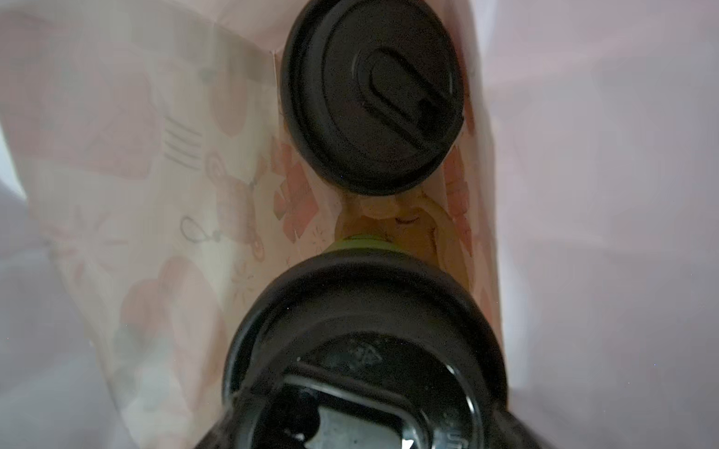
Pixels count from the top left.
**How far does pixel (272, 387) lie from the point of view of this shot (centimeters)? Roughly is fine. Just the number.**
7

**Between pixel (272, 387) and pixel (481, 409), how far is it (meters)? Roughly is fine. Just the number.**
0.05

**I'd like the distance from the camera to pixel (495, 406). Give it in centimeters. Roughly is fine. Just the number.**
8

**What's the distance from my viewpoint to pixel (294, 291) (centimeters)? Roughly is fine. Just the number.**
8

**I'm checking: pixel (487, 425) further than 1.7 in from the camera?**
Yes.

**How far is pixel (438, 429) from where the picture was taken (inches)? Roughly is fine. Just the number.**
3

